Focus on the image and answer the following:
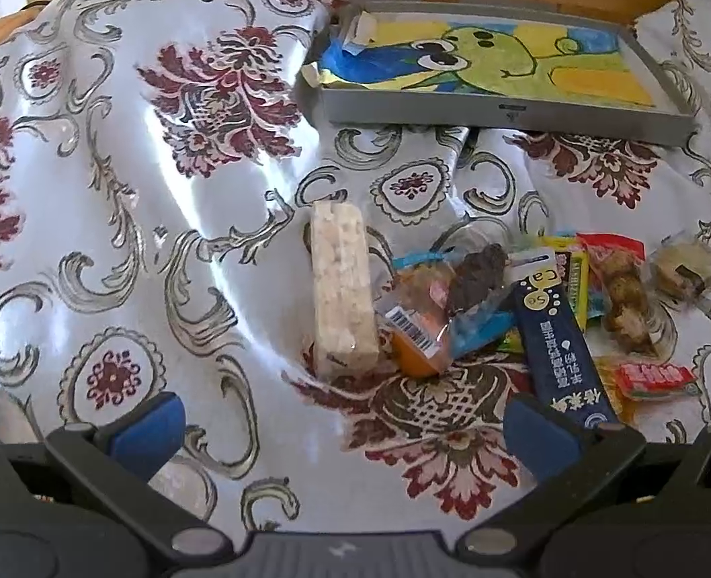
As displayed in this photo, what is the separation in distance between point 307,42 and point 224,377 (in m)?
0.366

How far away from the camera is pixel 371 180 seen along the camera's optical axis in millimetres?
396

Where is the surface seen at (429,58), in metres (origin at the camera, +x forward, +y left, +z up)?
(0.501, -0.082, 0.252)

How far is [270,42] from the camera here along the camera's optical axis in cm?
43.8

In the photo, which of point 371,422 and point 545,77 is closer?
point 371,422

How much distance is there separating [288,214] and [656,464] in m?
0.319

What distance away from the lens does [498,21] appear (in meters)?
0.542

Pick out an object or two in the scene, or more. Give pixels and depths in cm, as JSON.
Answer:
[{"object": "floral cloth", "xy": [72, 226], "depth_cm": 31.7}]

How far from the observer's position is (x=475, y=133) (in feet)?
1.381

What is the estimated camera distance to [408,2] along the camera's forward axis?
0.547 m

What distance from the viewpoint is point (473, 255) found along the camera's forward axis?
316 millimetres

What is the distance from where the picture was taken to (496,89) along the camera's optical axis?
1.479 feet

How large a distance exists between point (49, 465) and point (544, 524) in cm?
8.5

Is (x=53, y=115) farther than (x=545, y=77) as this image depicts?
No

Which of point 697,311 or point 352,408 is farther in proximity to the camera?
point 697,311

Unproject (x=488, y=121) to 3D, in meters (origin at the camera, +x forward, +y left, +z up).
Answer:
(0.400, -0.114, 0.143)

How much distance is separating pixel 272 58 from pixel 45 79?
218 millimetres

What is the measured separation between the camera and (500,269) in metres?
0.313
